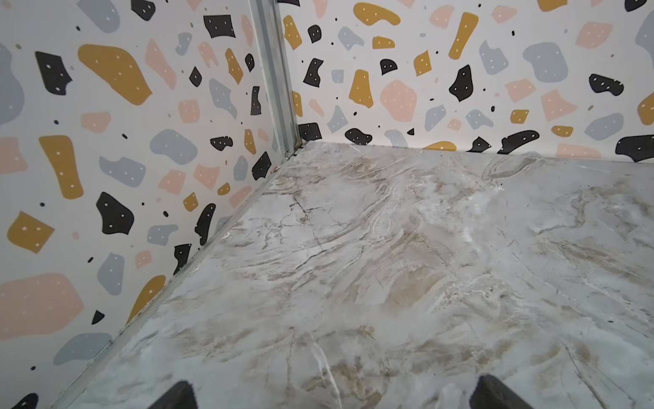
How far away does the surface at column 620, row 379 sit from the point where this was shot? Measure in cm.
around 16.7 centimeters
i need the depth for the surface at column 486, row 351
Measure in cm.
around 19.1 centimeters
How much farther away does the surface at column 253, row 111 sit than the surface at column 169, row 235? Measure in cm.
around 13.0 centimeters
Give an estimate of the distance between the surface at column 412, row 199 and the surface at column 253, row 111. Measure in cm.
around 29.1 centimeters
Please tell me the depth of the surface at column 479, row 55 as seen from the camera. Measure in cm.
around 40.2 centimeters
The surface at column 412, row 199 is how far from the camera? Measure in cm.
around 34.6 centimeters
